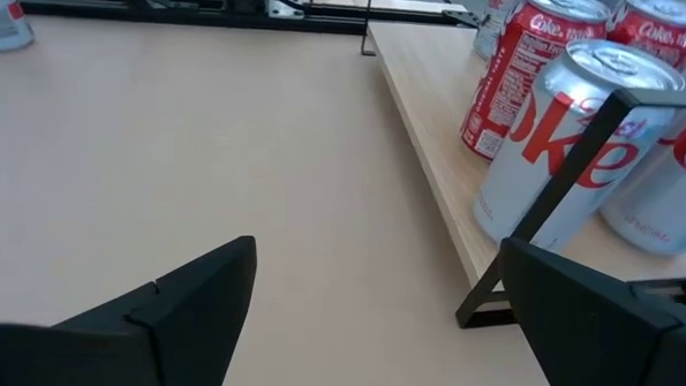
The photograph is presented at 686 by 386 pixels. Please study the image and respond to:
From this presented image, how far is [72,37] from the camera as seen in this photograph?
472mm

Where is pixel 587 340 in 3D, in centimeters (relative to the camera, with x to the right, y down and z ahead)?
(4.8, 2.9, 7.3)

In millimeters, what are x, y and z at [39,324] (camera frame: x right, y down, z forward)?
(-187, 81, 230)

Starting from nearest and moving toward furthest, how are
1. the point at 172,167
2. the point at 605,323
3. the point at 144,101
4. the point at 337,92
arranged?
the point at 605,323
the point at 172,167
the point at 144,101
the point at 337,92

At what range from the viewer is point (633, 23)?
0.837 feet

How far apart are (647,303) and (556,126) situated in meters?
0.14

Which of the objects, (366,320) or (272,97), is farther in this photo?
(272,97)

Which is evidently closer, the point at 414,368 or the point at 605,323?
the point at 605,323

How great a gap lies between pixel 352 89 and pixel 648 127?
33.3cm

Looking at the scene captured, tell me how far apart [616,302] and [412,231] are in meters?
0.24

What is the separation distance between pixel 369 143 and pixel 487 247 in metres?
0.18

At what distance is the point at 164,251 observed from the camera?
0.877 feet

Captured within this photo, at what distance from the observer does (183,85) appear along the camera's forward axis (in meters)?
0.42

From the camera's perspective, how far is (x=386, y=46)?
45.2cm

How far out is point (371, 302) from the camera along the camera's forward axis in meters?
0.26

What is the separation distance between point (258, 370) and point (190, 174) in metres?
0.18

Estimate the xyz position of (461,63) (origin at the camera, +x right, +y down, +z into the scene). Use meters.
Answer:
(0.141, -0.154, 0.441)

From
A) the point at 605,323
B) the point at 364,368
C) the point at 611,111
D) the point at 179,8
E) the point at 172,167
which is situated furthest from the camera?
the point at 179,8

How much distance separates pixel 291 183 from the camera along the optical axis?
33.1cm

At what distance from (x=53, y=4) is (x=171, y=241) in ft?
1.46

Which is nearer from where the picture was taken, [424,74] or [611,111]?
[611,111]

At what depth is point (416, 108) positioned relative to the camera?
14.19 inches

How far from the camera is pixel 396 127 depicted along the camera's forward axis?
414mm
